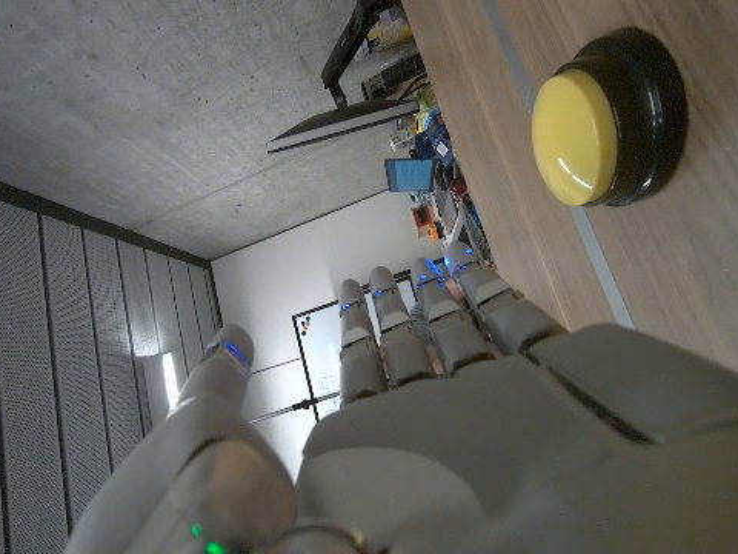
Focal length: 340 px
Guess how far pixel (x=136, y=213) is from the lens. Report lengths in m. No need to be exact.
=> 2.01 meters
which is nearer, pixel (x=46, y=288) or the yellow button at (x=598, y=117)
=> The yellow button at (x=598, y=117)
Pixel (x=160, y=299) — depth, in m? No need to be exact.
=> 2.35 meters
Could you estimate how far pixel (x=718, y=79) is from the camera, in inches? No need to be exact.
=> 7 inches
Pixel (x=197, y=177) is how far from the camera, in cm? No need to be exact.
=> 187 centimeters
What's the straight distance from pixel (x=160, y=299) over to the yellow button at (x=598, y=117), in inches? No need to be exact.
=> 108 inches
